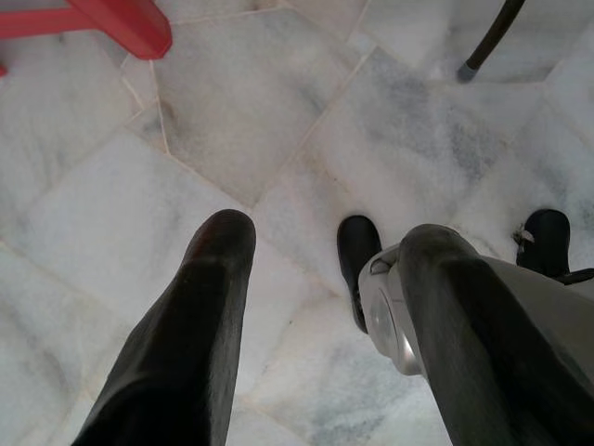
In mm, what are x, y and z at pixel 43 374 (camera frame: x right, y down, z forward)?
(-456, 272, 678)

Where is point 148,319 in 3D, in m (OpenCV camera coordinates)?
(-0.026, 0.017, 0.066)

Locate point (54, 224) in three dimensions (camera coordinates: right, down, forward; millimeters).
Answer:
(-425, 2, 659)

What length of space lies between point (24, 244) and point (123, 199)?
0.657 ft

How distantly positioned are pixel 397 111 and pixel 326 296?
0.326 metres

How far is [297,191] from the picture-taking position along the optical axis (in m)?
0.629

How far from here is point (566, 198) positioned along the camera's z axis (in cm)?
61.0

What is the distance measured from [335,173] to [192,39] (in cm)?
32.4

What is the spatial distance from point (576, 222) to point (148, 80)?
74.7cm

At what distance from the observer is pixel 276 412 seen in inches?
25.72

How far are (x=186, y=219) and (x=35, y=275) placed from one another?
0.957 ft

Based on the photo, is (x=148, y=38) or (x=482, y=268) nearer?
(x=482, y=268)

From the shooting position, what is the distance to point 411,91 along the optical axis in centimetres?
61.1

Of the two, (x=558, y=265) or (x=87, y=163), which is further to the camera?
(x=87, y=163)

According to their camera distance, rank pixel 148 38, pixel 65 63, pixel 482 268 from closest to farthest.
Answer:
pixel 482 268 < pixel 148 38 < pixel 65 63

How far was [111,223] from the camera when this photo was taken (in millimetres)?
652

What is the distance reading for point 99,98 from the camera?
2.098ft

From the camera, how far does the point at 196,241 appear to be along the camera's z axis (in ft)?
0.289

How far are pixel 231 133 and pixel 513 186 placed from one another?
472 millimetres

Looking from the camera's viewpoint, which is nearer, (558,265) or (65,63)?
(558,265)

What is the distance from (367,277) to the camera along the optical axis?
356 mm

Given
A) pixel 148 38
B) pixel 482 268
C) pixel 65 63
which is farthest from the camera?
pixel 65 63

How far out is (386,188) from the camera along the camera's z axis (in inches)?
24.52
